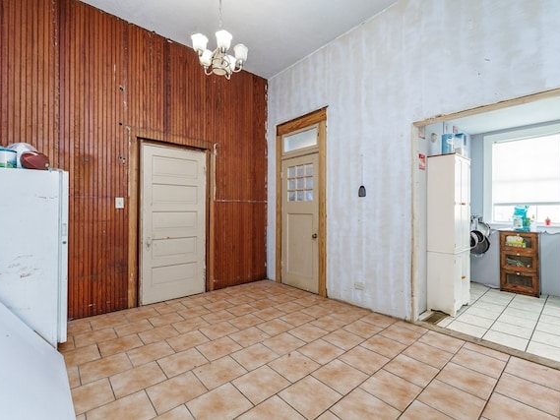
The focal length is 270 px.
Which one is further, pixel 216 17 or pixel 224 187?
pixel 224 187

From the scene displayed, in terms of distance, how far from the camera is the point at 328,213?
12.6ft

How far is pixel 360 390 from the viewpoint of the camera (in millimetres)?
1868

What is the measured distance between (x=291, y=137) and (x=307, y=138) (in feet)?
1.23

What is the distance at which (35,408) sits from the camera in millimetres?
1409

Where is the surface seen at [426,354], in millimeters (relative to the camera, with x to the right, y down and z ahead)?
(1283, 1263, 2320)

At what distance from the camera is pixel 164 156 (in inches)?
149

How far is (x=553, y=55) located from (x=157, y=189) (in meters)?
4.27

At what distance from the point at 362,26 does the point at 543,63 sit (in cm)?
202

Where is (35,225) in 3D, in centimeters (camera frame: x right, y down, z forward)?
(-205, 13, 233)

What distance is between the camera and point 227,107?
4342mm

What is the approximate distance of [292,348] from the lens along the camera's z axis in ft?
8.05

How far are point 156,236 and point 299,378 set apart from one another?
264 cm

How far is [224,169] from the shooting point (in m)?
4.34

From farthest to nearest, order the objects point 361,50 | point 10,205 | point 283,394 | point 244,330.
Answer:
point 361,50, point 244,330, point 10,205, point 283,394

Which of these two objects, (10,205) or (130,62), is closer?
(10,205)

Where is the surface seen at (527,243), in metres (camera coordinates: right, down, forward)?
(3.80, 0.51, 4.03)

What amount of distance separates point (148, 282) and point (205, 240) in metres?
0.95

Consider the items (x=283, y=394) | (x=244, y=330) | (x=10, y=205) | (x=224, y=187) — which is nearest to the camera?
(x=283, y=394)

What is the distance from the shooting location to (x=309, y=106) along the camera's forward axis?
4.11 meters

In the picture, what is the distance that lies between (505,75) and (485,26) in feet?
1.71

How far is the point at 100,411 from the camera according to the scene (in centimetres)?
169
